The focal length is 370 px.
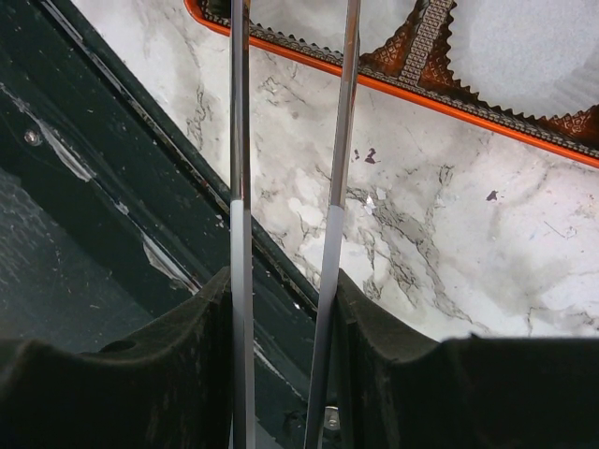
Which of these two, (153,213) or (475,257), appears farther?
(153,213)

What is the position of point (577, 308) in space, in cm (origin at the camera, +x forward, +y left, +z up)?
(24.5, -18.6, -5.5)

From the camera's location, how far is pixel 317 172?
0.795ft

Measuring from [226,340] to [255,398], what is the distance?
28.4 cm

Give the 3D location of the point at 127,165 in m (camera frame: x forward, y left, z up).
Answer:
(0.270, 0.129, 0.046)

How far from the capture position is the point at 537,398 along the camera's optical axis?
1.16 inches

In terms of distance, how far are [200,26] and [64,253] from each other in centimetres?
22.7

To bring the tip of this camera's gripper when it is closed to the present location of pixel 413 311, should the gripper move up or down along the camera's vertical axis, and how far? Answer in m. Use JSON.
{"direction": "down", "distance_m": 0.044}

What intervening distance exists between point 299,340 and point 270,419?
0.338ft

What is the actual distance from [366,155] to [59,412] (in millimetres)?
214

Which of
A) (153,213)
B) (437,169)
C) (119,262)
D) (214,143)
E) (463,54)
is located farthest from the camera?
(119,262)

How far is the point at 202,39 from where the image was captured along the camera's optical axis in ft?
0.73

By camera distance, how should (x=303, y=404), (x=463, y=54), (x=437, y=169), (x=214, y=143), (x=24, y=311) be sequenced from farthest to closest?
(x=24, y=311) > (x=303, y=404) > (x=214, y=143) > (x=437, y=169) > (x=463, y=54)

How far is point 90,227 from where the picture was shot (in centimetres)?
29.8

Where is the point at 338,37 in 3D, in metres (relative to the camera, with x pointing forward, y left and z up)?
(0.196, -0.019, 0.102)

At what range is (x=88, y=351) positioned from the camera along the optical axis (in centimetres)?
36.6

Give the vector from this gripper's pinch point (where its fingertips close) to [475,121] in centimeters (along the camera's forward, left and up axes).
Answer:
(0.7, -8.0, 6.5)

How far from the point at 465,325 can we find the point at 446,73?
179 mm

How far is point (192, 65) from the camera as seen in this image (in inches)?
9.02

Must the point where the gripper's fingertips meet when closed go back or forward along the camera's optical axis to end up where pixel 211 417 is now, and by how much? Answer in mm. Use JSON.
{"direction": "back", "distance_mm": 68}

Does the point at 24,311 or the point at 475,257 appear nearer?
the point at 475,257

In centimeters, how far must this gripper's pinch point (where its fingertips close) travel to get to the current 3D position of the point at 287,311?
15.5

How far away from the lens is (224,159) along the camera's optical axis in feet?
0.83

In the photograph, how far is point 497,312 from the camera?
259 millimetres

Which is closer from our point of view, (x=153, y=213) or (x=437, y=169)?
(x=437, y=169)

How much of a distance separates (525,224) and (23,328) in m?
0.46

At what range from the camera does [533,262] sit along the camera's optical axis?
0.24 m
